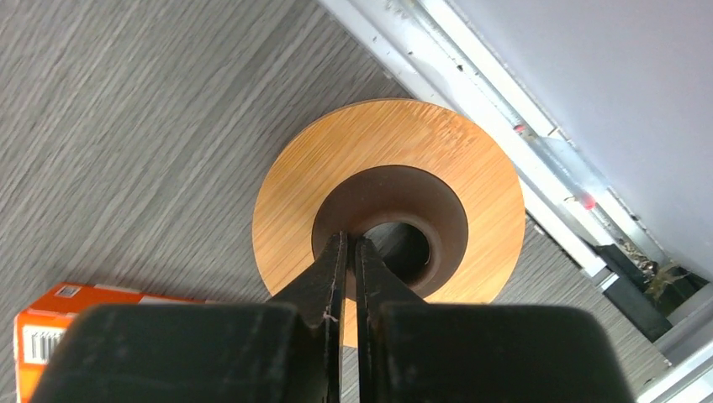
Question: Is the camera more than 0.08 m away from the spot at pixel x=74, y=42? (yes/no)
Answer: yes

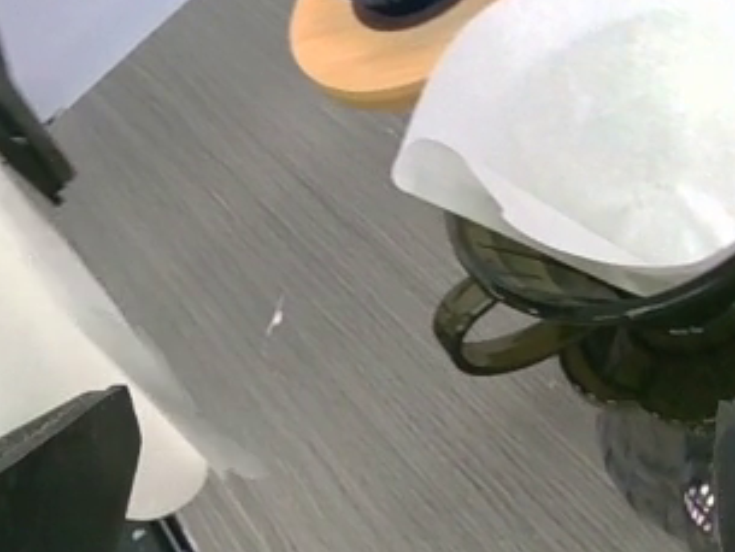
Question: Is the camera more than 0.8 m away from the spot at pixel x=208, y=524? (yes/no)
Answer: no

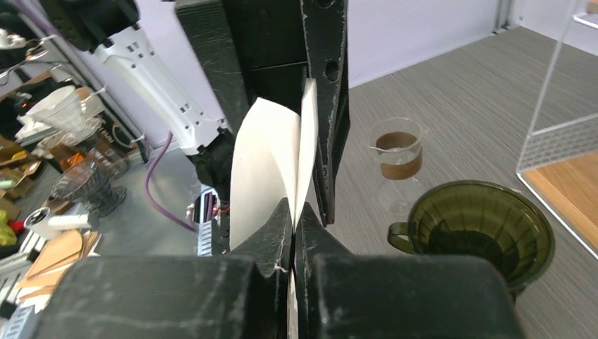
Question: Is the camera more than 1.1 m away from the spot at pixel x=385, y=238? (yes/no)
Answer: no

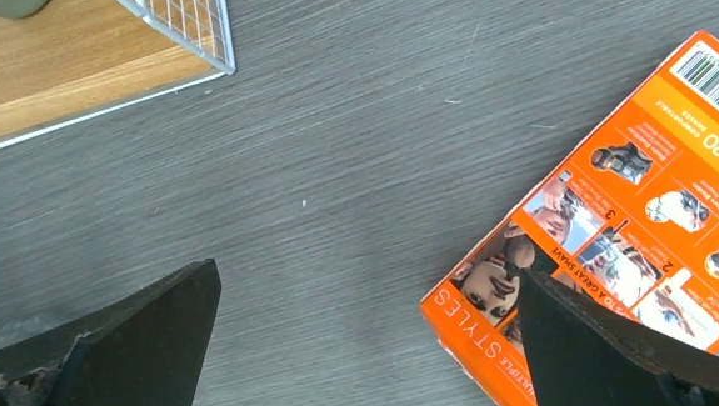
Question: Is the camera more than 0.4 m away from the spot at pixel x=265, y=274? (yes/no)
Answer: no

